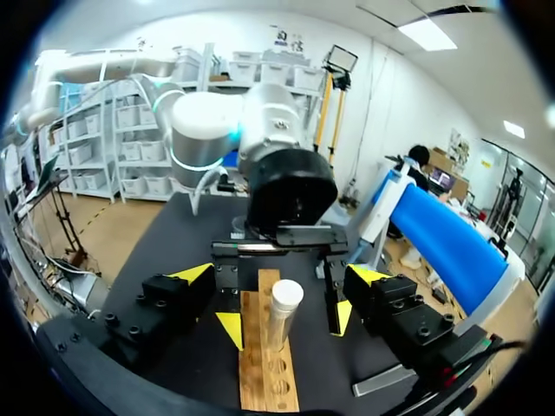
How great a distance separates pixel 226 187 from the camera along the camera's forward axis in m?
0.197

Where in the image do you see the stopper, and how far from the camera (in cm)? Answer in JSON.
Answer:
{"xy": [285, 298], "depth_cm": 10.6}

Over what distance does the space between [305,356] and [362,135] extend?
2.646 meters

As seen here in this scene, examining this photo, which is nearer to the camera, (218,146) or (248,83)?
(218,146)

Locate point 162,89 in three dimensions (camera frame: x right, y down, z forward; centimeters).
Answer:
(-29.8, -28.3, 32.2)

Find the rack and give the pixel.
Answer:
(265,372)

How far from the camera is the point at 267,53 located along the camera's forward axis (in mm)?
1656

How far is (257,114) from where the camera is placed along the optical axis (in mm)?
220

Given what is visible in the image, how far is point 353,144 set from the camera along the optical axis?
2.354m

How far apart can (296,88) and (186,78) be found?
3.675 ft

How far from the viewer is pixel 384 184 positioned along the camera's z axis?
0.920ft

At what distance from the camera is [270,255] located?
17.5cm

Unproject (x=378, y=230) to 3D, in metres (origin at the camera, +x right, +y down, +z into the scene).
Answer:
(0.153, 0.044, 0.257)

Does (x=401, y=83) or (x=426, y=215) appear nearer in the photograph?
(x=426, y=215)

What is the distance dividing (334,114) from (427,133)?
202.1 centimetres

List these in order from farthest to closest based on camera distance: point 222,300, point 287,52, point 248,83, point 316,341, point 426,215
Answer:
point 287,52, point 248,83, point 316,341, point 426,215, point 222,300

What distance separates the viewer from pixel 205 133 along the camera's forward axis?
219mm

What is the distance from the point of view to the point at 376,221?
0.829ft

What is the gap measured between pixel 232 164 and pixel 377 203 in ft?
5.306
